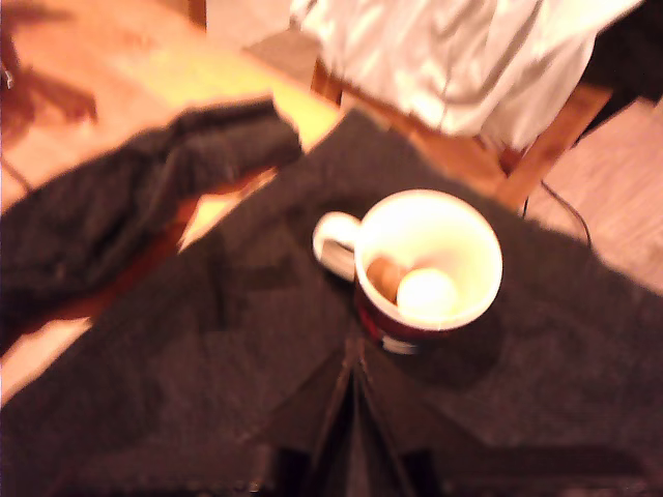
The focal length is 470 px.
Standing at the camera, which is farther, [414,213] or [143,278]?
[143,278]

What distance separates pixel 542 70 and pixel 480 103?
0.08m

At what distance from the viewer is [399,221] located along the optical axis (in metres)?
0.29

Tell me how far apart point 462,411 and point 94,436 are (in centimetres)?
22.3

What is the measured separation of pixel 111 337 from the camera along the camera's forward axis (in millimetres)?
304

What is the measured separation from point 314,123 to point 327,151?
4.4 centimetres

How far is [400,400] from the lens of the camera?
0.09 meters

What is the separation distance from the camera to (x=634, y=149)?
142.7 cm

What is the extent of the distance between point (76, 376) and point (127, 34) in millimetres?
317

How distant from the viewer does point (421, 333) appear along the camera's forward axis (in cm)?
26.1

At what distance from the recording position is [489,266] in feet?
0.87

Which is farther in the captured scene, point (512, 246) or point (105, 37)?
point (105, 37)

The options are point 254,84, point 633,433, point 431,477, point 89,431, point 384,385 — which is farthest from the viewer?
point 254,84

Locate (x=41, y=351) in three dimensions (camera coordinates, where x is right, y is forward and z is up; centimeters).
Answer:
(-18.6, 29.9, -6.3)

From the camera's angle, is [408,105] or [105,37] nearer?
[105,37]

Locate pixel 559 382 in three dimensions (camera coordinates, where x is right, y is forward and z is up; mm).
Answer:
(148, 309, -86)

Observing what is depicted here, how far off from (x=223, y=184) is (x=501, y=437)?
26.0 cm

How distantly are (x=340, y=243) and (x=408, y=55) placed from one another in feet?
1.06

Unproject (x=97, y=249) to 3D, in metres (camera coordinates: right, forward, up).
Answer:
(-0.157, 0.311, 0.002)

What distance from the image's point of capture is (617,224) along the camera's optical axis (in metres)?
1.29

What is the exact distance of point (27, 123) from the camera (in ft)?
1.26

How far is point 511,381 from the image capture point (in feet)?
1.01

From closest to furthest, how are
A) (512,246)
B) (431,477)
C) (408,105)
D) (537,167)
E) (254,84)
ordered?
(431,477) → (512,246) → (254,84) → (537,167) → (408,105)
